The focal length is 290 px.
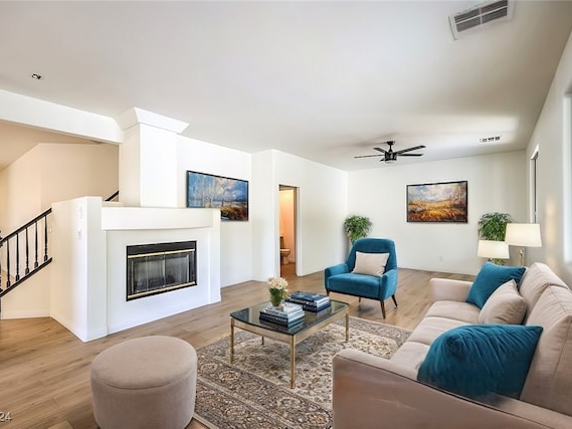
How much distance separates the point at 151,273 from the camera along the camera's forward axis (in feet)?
12.1

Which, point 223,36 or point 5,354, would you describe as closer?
point 223,36

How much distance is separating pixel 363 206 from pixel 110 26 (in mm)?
6986

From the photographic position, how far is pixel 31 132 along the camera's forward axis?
14.8ft

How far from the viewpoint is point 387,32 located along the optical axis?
7.13ft

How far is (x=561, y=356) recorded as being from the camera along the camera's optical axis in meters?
1.11

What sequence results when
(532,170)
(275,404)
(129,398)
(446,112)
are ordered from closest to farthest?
(129,398) → (275,404) → (446,112) → (532,170)

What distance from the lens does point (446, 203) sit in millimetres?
6887

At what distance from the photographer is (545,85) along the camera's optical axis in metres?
3.15

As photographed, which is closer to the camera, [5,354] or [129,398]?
[129,398]

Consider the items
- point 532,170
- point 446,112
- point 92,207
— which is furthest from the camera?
point 532,170

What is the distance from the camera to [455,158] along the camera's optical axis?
6.74 metres

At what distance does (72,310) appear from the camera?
328 centimetres

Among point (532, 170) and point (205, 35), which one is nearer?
point (205, 35)

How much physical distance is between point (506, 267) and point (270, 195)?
3839mm

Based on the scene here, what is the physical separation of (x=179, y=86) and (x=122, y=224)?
1.65m

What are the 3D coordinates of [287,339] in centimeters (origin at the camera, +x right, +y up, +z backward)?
(0, -94, -222)

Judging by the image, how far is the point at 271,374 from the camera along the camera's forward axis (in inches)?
93.8

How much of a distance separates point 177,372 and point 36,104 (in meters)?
3.27

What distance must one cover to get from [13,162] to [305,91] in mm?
7159

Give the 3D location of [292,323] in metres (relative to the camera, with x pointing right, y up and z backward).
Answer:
(0.05, -0.88, -2.37)

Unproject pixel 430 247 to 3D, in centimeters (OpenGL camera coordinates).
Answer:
(343, -79, -711)

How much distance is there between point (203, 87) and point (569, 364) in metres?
3.25
